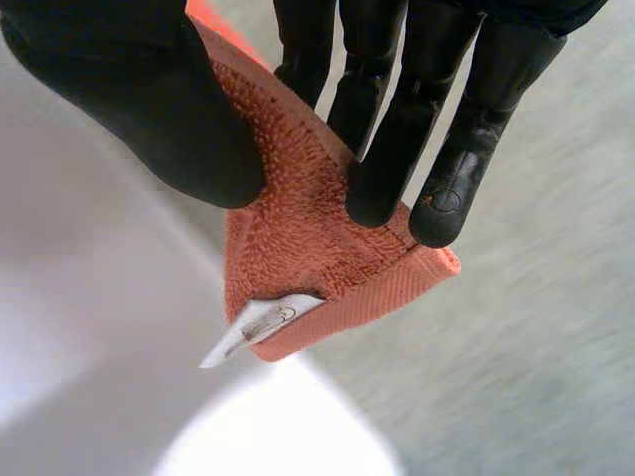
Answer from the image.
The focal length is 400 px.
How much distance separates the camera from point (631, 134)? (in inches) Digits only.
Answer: 22.7
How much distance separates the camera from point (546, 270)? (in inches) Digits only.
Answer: 24.0
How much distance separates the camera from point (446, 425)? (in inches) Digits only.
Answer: 25.7
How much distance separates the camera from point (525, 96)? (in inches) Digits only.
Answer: 23.1
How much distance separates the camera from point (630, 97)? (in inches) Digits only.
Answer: 22.5
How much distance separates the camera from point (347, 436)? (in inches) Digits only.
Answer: 25.1
